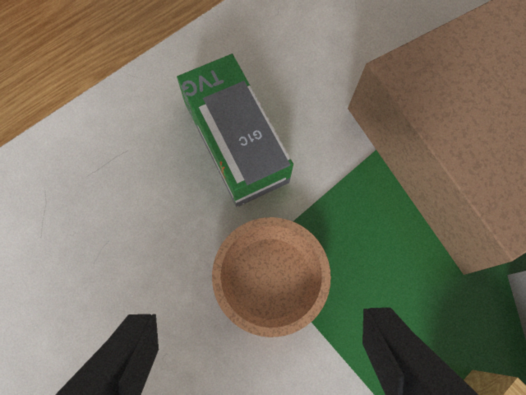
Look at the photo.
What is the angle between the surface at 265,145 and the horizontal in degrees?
0 degrees
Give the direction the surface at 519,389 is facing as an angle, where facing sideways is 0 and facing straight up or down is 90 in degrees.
90 degrees
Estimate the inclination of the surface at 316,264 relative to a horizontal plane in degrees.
71 degrees
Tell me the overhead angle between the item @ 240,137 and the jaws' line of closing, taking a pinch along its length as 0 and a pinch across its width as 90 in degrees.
65 degrees
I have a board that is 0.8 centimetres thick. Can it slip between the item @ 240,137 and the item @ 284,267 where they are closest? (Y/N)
Y
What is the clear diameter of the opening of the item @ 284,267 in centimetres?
5.6 centimetres
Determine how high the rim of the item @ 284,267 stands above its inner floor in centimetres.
1.3 centimetres
